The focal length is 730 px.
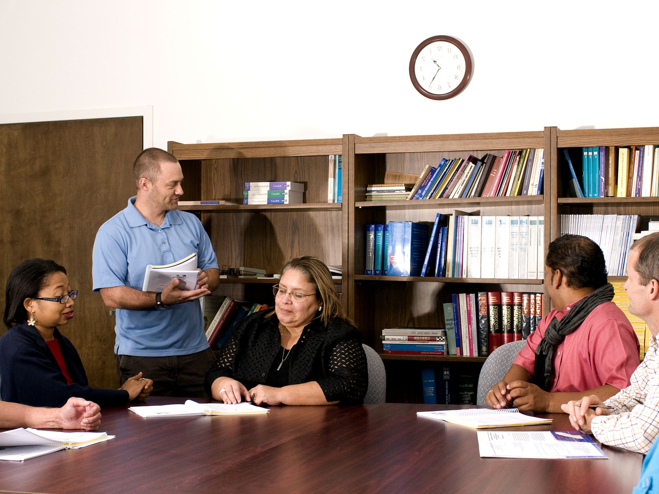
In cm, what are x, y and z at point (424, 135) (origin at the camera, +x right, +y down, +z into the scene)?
(49, -58, 378)

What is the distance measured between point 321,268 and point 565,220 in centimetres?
152

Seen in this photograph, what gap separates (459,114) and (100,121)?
2177 millimetres

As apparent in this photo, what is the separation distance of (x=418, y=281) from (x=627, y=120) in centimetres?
136

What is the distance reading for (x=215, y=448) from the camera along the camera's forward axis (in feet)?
5.85

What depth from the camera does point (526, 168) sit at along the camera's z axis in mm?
3702

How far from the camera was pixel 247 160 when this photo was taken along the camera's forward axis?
4327 mm

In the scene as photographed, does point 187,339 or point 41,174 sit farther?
point 41,174

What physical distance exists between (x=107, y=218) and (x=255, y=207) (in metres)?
1.04

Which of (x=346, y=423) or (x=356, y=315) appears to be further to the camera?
(x=356, y=315)

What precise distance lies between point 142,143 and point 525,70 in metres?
2.26

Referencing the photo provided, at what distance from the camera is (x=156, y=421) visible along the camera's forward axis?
2.13 metres

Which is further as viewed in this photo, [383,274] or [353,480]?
[383,274]

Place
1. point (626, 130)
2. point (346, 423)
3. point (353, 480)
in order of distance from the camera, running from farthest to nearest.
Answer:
point (626, 130), point (346, 423), point (353, 480)

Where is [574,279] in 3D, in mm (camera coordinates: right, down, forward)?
(842, 112, 2490)

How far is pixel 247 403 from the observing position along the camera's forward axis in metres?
2.40

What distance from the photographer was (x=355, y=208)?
3.85 meters

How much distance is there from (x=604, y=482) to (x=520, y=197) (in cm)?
228

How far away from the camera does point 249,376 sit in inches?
105

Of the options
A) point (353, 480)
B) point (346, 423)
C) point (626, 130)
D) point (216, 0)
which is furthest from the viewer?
point (216, 0)

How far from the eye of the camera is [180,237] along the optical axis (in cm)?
353

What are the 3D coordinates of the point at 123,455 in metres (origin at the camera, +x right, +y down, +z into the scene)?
(-0.48, 0.49, 1.73)

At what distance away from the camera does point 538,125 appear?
3833 millimetres
